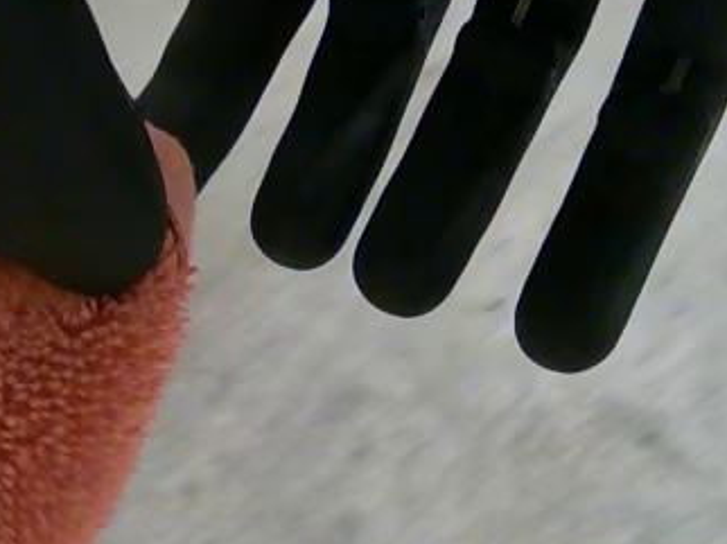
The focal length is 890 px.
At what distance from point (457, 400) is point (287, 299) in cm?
13.4

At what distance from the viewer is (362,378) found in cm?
59.0

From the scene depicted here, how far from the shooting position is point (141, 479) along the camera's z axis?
580 mm

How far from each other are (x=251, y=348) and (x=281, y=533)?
12.6 centimetres

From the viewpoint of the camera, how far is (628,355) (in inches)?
22.91

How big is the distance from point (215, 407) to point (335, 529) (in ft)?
0.38

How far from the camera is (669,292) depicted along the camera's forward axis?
593 millimetres

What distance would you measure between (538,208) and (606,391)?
0.13 metres

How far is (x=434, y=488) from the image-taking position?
563mm

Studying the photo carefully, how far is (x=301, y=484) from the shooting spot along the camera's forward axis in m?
0.57

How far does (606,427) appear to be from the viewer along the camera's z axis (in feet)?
1.86

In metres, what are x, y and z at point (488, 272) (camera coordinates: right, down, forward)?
(0.083, 0.001, 0.608)

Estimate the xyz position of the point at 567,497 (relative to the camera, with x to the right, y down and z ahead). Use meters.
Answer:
(0.126, 0.141, 0.555)

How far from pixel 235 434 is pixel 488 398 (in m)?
0.17

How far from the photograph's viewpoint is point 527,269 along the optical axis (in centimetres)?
60.6

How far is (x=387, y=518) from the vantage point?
55.9cm

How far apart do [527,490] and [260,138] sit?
30.9 centimetres

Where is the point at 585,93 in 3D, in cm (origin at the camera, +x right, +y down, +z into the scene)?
(15.5, -12.4, 65.1)
